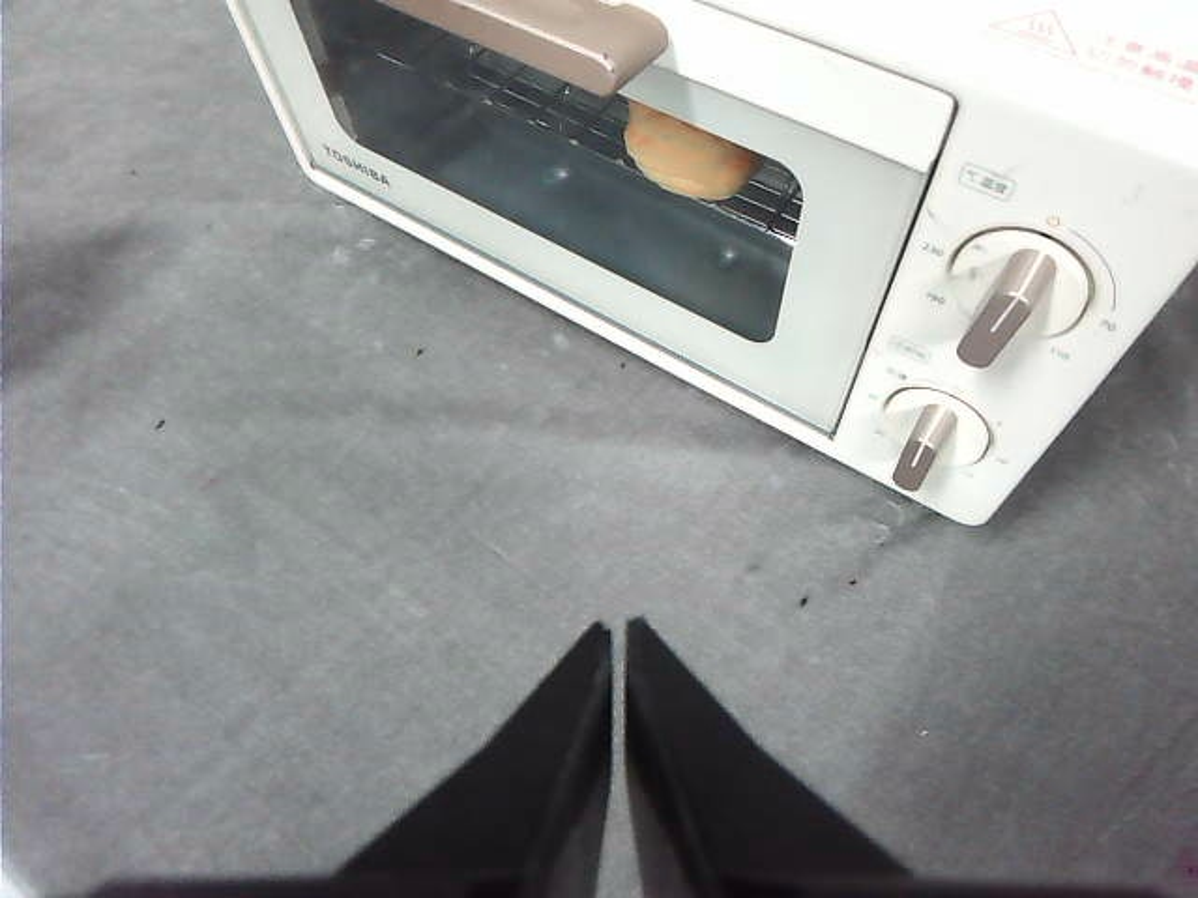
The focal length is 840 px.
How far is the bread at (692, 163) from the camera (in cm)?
32.1
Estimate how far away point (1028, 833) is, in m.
0.300
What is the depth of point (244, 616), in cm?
34.8
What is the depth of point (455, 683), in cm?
33.2
